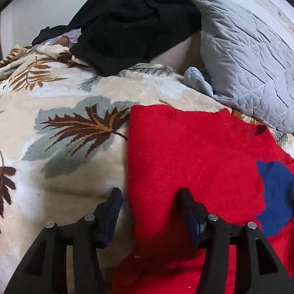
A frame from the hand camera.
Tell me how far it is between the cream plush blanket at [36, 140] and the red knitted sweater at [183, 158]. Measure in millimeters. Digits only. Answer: 154
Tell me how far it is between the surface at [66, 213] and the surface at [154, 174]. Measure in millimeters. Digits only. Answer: 78
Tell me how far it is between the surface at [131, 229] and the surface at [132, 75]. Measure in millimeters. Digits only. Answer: 236
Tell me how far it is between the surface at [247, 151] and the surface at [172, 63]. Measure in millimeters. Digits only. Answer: 303
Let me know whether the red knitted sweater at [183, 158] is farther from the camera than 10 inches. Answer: No.
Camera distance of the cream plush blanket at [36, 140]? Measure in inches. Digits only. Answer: 4.5
